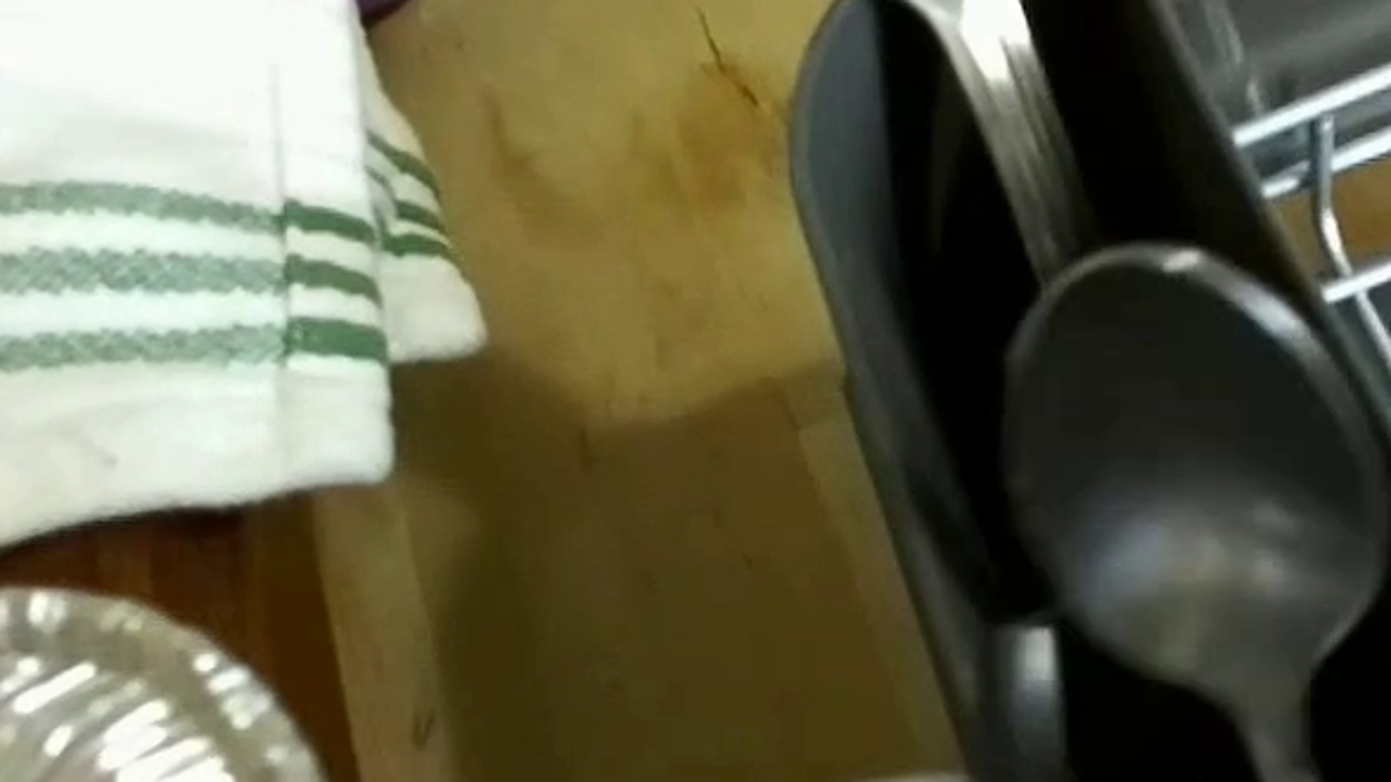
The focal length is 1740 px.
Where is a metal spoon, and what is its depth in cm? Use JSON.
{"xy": [1200, 491], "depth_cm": 18.7}
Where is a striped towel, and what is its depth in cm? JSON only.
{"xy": [20, 278], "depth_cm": 23.3}
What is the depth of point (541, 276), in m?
0.44
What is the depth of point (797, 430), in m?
0.40
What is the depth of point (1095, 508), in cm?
18.8
